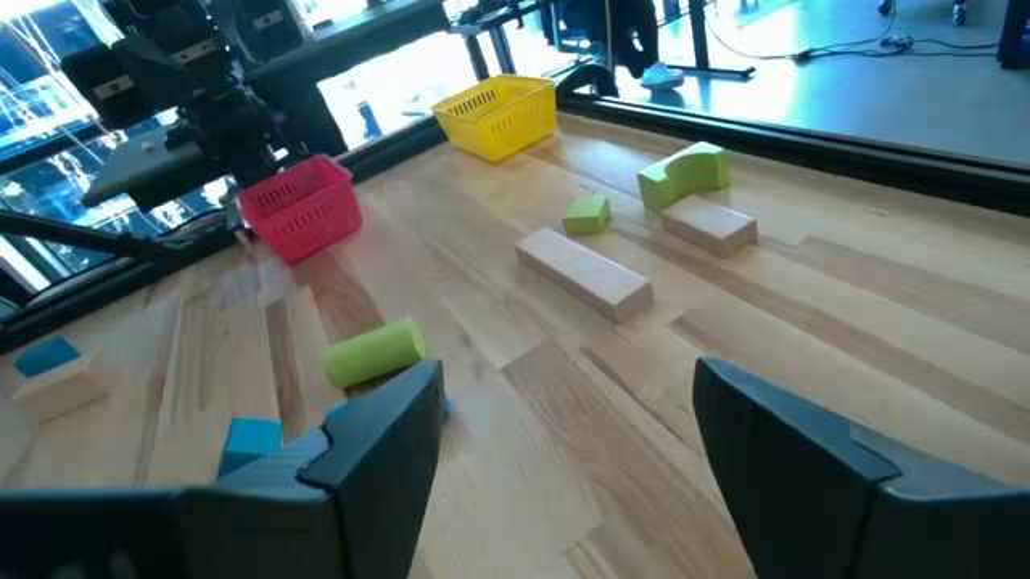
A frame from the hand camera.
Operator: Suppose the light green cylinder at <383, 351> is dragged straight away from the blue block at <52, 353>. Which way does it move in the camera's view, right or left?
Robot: right
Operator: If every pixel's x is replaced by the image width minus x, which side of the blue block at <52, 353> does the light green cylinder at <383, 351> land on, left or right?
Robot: left
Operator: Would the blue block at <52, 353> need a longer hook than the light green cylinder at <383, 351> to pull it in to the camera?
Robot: yes
